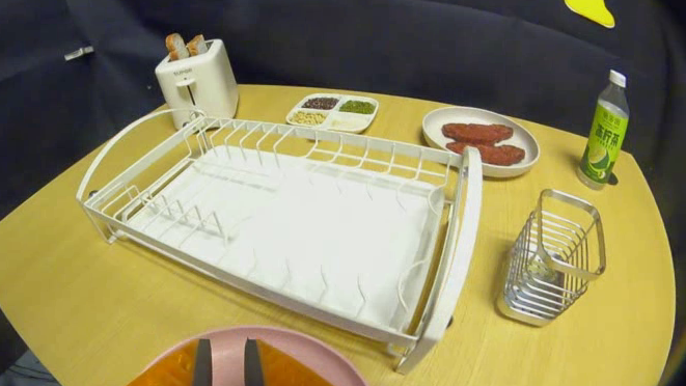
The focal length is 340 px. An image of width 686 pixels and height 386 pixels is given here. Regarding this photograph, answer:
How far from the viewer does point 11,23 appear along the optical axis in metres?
0.469

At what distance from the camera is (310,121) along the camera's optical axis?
57.1cm

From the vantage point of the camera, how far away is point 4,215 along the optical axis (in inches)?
23.58

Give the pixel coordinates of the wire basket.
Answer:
(554, 255)

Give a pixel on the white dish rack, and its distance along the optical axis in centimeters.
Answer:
(285,224), 37.1 centimeters

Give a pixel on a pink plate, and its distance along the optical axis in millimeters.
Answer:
(336, 371), 213 millimeters

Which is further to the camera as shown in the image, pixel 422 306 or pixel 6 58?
pixel 6 58

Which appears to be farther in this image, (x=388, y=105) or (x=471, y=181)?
(x=388, y=105)

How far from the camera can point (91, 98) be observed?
0.794 meters

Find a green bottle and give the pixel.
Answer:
(605, 133)

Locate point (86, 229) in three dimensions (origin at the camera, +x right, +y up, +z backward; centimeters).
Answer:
(-35.5, -5.8, -37.6)

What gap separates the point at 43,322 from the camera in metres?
0.244

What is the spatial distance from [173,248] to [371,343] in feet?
0.659

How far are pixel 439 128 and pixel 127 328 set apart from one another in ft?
1.770

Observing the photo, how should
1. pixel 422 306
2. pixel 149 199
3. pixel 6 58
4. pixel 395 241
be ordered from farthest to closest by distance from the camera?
pixel 6 58
pixel 149 199
pixel 395 241
pixel 422 306

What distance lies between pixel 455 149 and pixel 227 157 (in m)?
0.339

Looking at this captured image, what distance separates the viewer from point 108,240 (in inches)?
13.86

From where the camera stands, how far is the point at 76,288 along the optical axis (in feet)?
0.954

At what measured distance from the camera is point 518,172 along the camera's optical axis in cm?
43.1

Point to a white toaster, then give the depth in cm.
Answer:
[196, 82], 50.6 cm

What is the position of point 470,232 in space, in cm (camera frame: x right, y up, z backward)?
(8.0, -2.6, -19.9)

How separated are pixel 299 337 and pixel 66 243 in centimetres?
37.5
